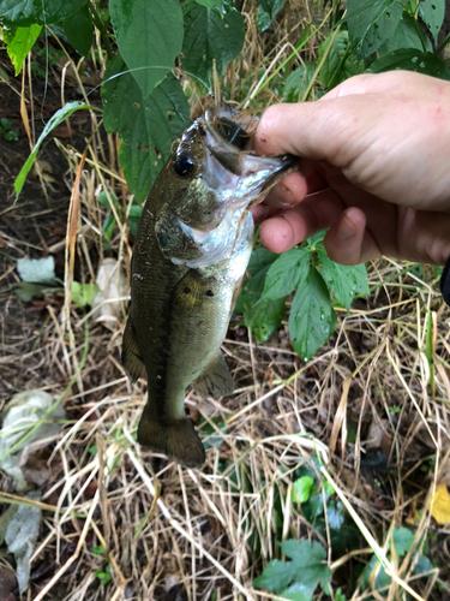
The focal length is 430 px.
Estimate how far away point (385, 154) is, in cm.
20.2
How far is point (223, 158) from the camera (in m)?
0.20
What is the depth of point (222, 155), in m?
0.20
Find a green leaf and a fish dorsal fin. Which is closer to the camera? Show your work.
Green leaf: at (143, 124), depth ~ 22.9 cm
Fish dorsal fin: at (131, 353), depth ~ 26.8 cm
Compare the depths: 22.9 < 26.8
Closer: green leaf
